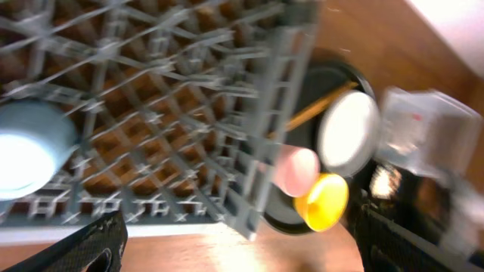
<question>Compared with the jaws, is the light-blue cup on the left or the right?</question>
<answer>left</answer>
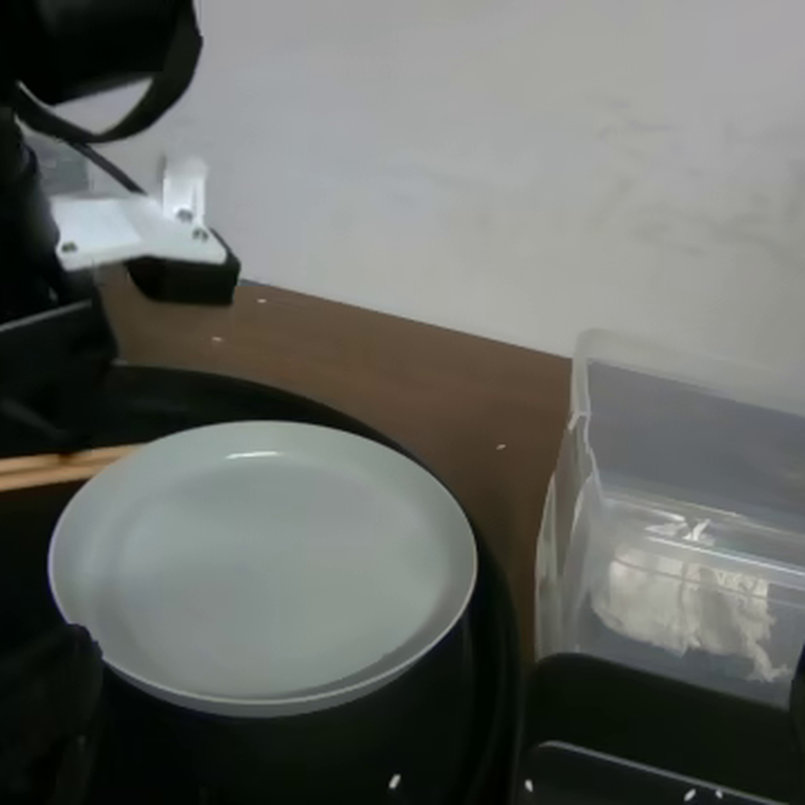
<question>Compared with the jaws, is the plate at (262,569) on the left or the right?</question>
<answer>left</answer>
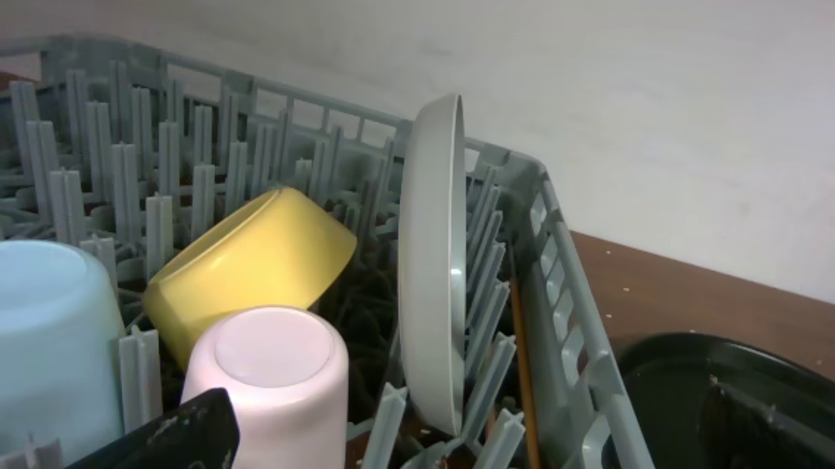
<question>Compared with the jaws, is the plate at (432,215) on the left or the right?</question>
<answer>left</answer>
